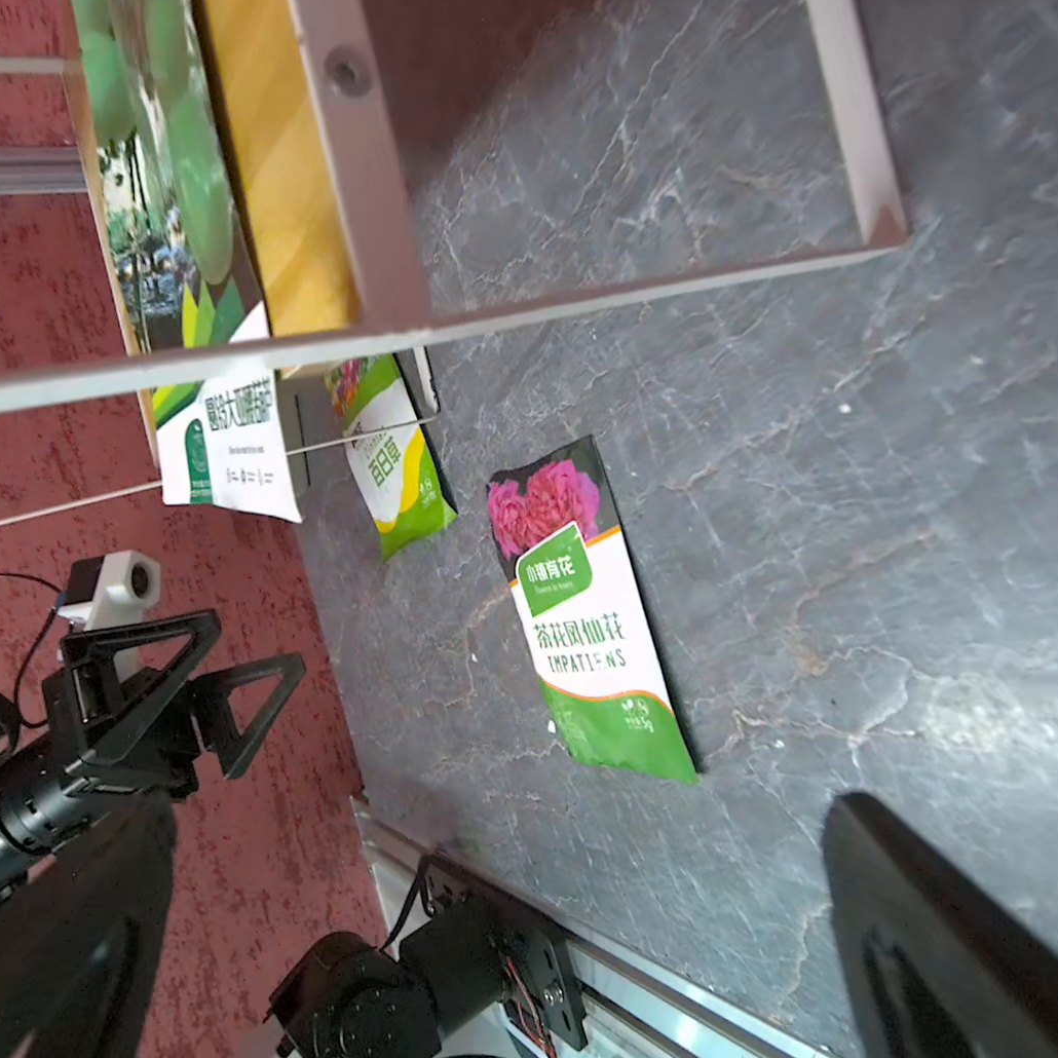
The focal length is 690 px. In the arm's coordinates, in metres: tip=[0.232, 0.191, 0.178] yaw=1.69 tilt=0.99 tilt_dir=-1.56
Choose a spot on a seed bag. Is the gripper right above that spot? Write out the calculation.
Seed bag: at (154, 194)
Going straight down, the gripper lands at: (1032, 517)
Offset right in the picture ≈ -0.171 m
Offset up in the picture ≈ 0.071 m
Picture right, in the arm's axes = (cos(yaw), sin(yaw)) = (cos(1.69), sin(1.69)) = (-0.119, 0.993)
Picture up, in the arm's axes = (-sin(yaw), cos(yaw)) = (-0.993, -0.119)
Move = offset right × picture right + offset up × picture up = -0.171 × (-0.119, 0.993) + 0.071 × (-0.993, -0.119) = (-0.050, -0.178) m
New position = tip + move = (0.232, 0.191) + (-0.050, -0.178) = (0.182, 0.013) m
Distance to move = √((-0.050)² + (-0.178)²) = 0.185 m
Lined up (within 0.02 m)? 0.185 ≥ 0.02, so no
